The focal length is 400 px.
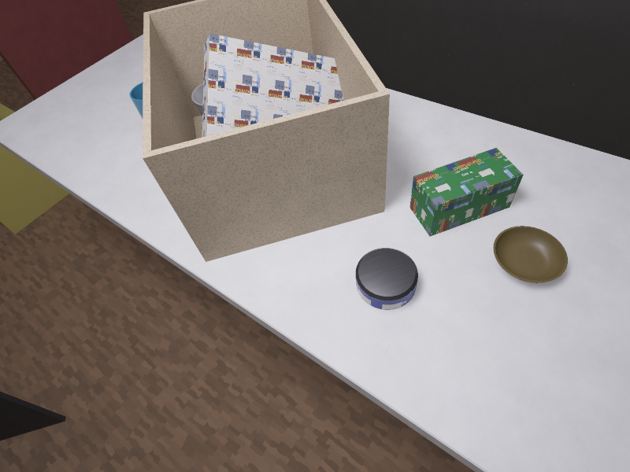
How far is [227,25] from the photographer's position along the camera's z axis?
74.1 cm

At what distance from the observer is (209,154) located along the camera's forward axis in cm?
47.8

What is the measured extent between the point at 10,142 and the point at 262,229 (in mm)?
694

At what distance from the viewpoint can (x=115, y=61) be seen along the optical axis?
106.2 centimetres

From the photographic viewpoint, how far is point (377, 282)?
53.8 centimetres

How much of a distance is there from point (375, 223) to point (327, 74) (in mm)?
259

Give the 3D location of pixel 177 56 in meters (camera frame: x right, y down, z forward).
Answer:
(-0.262, -0.343, 0.760)

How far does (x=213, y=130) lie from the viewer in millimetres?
603

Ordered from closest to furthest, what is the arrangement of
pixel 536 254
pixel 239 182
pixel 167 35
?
pixel 239 182 < pixel 536 254 < pixel 167 35

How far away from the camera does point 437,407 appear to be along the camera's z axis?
46.9cm

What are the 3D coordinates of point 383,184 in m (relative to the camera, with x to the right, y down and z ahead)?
(0.103, -0.078, 0.601)

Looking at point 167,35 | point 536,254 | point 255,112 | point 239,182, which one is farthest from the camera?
point 167,35

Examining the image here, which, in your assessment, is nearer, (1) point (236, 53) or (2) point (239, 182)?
(2) point (239, 182)

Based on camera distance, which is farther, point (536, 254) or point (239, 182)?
point (536, 254)

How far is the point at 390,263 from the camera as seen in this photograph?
0.552 meters

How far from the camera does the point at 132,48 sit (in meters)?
1.097

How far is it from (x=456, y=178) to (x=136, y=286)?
131.2cm

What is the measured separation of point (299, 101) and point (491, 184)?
1.057 ft

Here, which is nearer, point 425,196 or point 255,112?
point 425,196

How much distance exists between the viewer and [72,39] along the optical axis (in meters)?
1.790

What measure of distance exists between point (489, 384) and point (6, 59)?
81.56 inches

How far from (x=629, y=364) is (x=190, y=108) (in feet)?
2.800

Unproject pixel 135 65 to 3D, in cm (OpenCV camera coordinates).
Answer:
(-46.6, -44.4, 103.7)
